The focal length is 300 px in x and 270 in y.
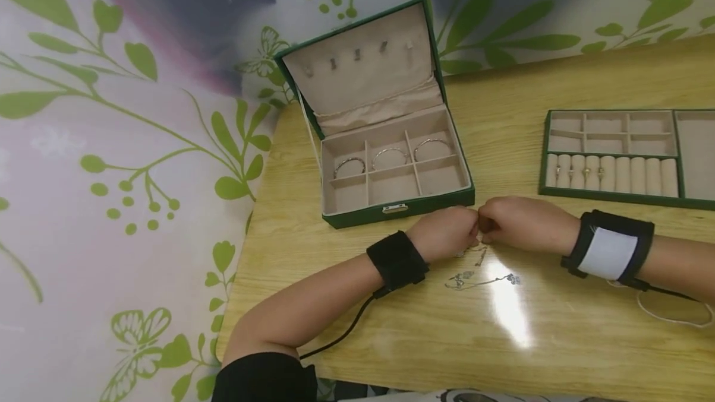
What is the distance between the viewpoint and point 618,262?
0.272 metres

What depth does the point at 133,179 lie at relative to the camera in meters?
0.367

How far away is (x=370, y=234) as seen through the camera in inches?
19.12

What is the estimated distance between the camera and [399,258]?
0.328 m

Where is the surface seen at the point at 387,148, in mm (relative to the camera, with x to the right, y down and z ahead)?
(55, -106, 548)

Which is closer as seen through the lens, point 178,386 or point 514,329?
point 514,329

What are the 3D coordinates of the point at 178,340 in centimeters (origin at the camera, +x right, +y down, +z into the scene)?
(-24.7, 21.5, 41.6)

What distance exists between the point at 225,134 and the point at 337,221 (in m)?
0.261

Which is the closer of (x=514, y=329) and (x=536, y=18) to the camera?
(x=514, y=329)

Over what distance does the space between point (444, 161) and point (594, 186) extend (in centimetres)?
20.1

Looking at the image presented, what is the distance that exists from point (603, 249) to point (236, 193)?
1.698 feet

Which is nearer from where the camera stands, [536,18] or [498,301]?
[498,301]

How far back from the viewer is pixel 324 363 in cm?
41.1

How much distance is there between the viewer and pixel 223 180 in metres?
0.498

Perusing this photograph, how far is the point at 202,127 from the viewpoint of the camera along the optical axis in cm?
48.5

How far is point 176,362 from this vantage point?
410mm

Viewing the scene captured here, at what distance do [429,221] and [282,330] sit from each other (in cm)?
21.4

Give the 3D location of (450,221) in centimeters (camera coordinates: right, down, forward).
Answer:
(11.4, 2.7, 36.5)

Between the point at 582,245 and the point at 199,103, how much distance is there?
563 millimetres

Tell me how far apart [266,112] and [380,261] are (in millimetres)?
478

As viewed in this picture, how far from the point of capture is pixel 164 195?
400 millimetres
